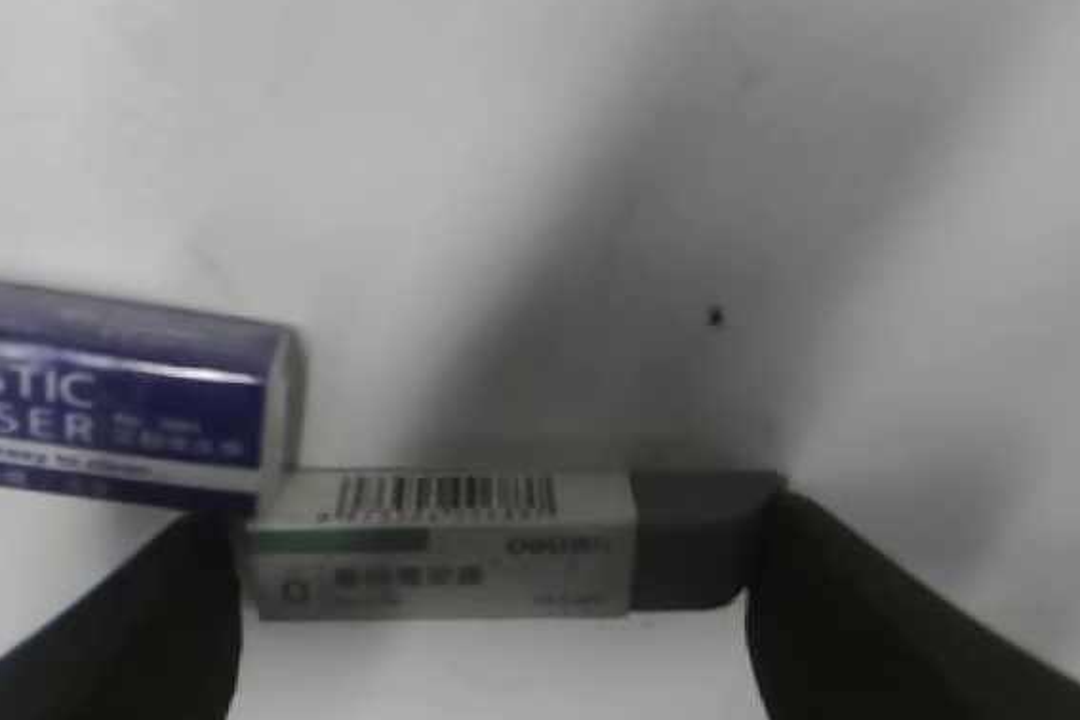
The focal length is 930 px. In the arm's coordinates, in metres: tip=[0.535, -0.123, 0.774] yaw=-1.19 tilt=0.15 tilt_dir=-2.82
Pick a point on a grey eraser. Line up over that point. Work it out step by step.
Grey eraser: pixel (503, 541)
Spot straight below the gripper: (497, 578)
Offset right in the picture ≈ 0.001 m
Offset up in the picture ≈ 0.010 m
Picture right, in the arm's axes = (cos(yaw), sin(yaw)) = (cos(-1.19), sin(-1.19)) = (0.372, -0.928)
Picture up, in the arm's axes = (-sin(yaw), cos(yaw)) = (0.928, 0.372)
Move = offset right × picture right + offset up × picture up = 0.001 × (0.372, -0.928) + 0.010 × (0.928, 0.372) = (0.010, 0.003) m
New position = tip + move = (0.535, -0.123) + (0.010, 0.003) = (0.545, -0.120) m
Length of the move = √(0.010² + 0.003²) = 0.010 m
Lined up before moving (within 0.02 m)? 0.010 < 0.02, so yes
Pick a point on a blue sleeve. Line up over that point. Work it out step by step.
Blue sleeve: pixel (86, 408)
Spot straight below the gripper: (497, 578)
Offset right in the picture ≈ -0.044 m
Offset up in the picture ≈ 0.030 m
Picture right, in the arm's axes = (cos(yaw), sin(yaw)) = (cos(-1.19), sin(-1.19)) = (0.372, -0.928)
Picture up, in the arm's axes = (-sin(yaw), cos(yaw)) = (0.928, 0.372)
Move = offset right × picture right + offset up × picture up = -0.044 × (0.372, -0.928) + 0.030 × (0.928, 0.372) = (0.011, 0.052) m
New position = tip + move = (0.535, -0.123) + (0.011, 0.052) = (0.546, -0.071) m
Length of the move = √(0.011² + 0.052²) = 0.053 m
Lined up before moving (within 0.02 m)? 0.053 ≥ 0.02, so no
